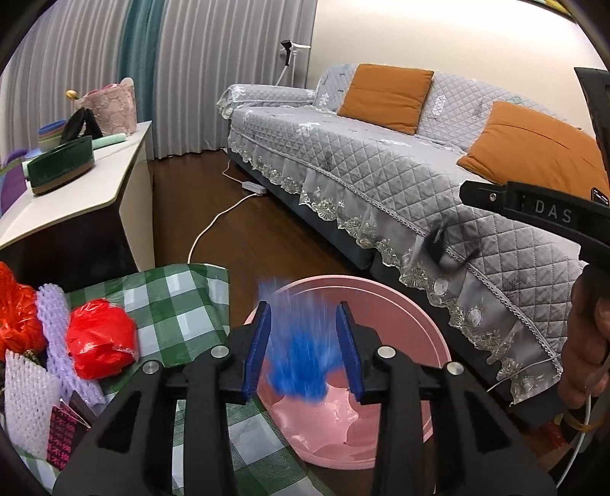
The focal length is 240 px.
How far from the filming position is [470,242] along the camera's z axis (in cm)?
37.4

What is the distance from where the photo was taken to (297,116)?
952 mm

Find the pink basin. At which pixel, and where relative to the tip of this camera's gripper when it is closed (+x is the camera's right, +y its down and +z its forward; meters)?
(439, 343), offset (0.171, 0.087, 0.117)

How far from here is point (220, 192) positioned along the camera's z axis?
3.865 feet

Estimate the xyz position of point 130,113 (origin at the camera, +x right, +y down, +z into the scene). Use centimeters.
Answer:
(-56.7, -44.2, 50.8)

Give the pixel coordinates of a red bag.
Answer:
(100, 343)

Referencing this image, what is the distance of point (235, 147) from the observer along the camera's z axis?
133.1cm

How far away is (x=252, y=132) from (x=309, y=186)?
570 millimetres

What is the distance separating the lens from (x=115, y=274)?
0.710 feet

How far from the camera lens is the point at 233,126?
4.257 feet

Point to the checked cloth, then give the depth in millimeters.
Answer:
(175, 298), 218 millimeters

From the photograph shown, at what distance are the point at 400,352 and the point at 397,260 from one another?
51.8 cm

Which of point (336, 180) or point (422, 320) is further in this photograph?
point (336, 180)

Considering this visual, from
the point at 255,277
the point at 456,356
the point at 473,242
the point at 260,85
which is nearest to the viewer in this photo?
the point at 473,242

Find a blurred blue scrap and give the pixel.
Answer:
(301,366)

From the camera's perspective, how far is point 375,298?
0.326 m

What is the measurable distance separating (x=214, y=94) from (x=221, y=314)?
6.718 ft

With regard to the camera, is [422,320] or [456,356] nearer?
[422,320]

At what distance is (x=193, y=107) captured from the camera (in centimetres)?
156.2

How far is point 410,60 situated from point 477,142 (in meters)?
0.955

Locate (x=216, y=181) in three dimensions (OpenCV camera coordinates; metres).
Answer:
(-0.536, -0.407, 1.306)
